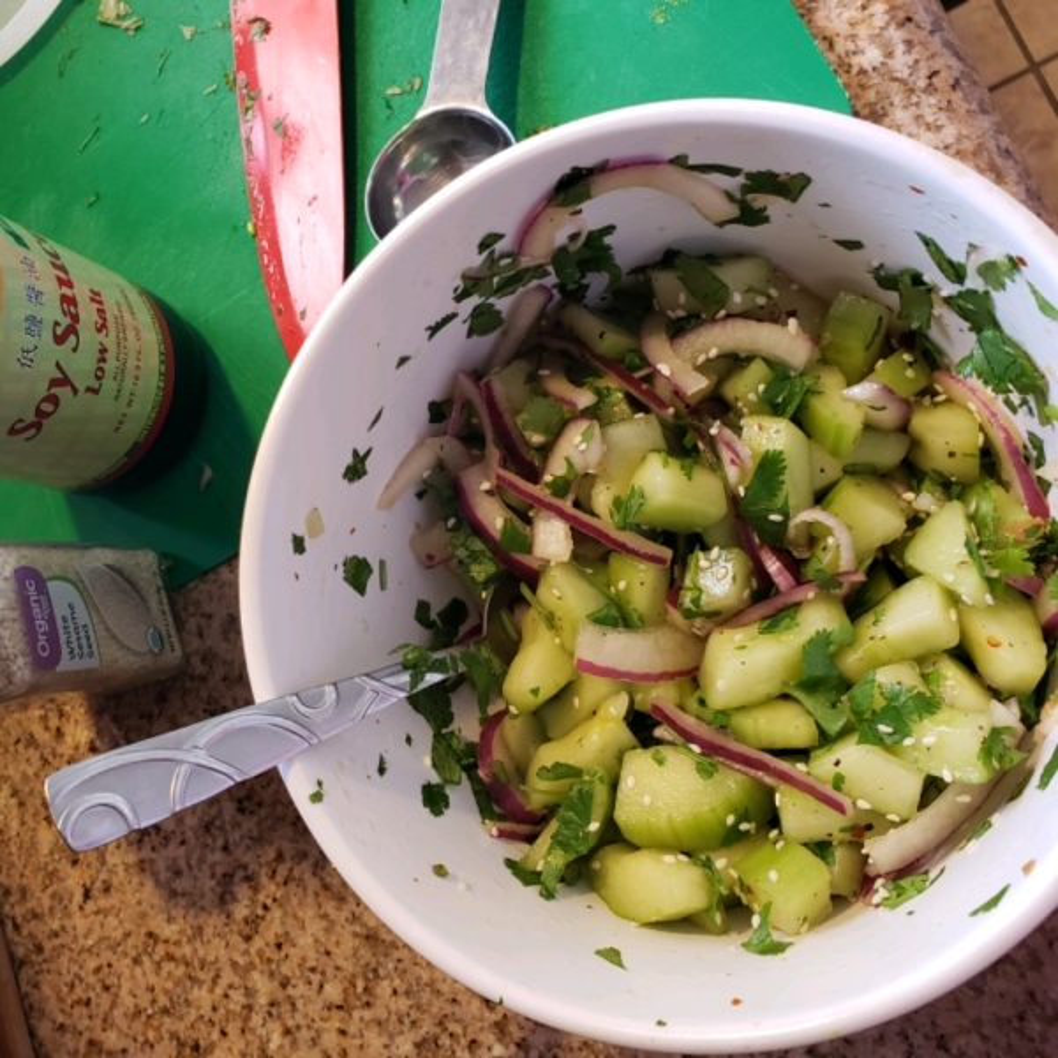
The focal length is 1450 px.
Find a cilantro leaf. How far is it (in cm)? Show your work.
Pixel: (822, 683)
Opposite edges: (817, 632), (827, 736)
Apparent span = sqrt((827 - 817)^2 + (736 - 632)^2) = 104 px
True span ≈ 2.6 cm
Distance from the camera = focal length * true span / apparent span = 1450 * 2.6 / 104 = 36.2 cm
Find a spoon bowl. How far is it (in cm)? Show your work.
Pixel: (429, 161)
Opposite edges: (367, 208), (491, 113)
Apparent span = sqrt((491 - 367)^2 + (208 - 113)^2) = 156 px
True span ≈ 4.7 cm
Distance from the camera = focal length * true span / apparent span = 1450 * 4.7 / 156 = 43.7 cm
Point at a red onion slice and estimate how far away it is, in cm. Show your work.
Pixel: (621, 182)
Opposite edges: (522, 235), (715, 184)
Apparent span = sqrt((715 - 522)^2 + (235 - 184)^2) = 200 px
True span ≈ 4.8 cm
Distance from the camera = focal length * true span / apparent span = 1450 * 4.8 / 200 = 34.8 cm
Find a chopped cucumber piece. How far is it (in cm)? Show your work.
Pixel: (686, 801)
Opposite edges: (618, 792), (771, 812)
Apparent span = sqrt((771 - 618)^2 + (812 - 792)^2) = 154 px
True span ≈ 3.9 cm
Distance from the camera = focal length * true span / apparent span = 1450 * 3.9 / 154 = 36.7 cm
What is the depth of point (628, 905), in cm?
36.3
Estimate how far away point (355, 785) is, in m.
0.351
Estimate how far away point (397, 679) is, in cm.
37.0
